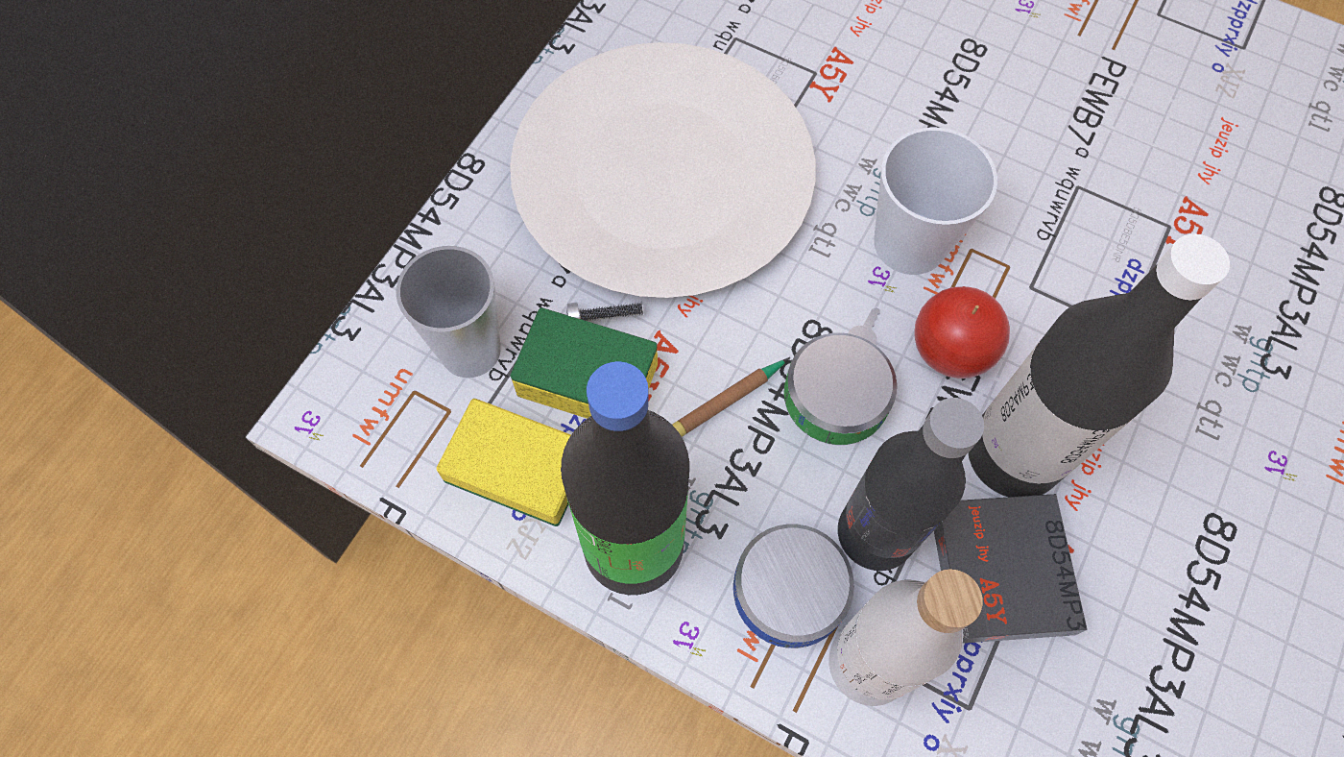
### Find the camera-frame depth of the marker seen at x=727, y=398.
31.8in

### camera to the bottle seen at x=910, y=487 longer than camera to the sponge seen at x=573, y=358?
No

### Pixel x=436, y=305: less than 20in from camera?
No

